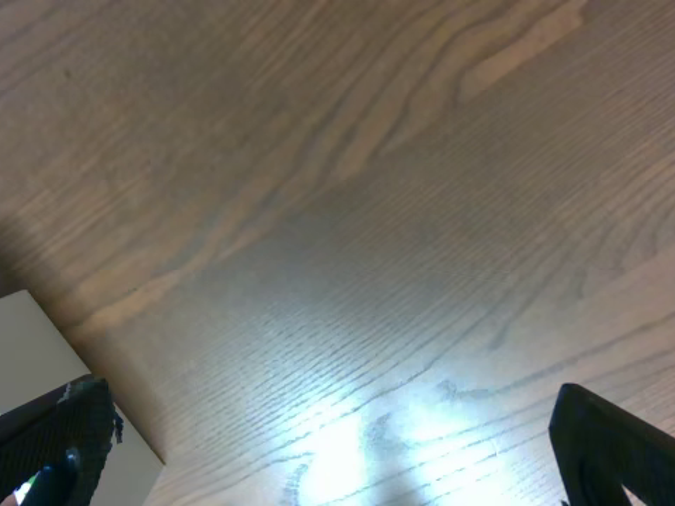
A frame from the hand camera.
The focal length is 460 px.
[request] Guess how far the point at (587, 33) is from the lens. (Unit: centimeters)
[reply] Approximately 32.6 centimeters.
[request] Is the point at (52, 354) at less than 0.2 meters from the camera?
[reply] no
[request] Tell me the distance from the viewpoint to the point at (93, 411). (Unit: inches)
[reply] Close to 3.5 inches.
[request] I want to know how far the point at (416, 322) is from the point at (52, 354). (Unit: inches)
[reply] About 11.2 inches, straight-line.
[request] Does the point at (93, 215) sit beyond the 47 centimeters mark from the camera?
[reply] no
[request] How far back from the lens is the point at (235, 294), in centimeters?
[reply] Approximately 36.1 centimeters.
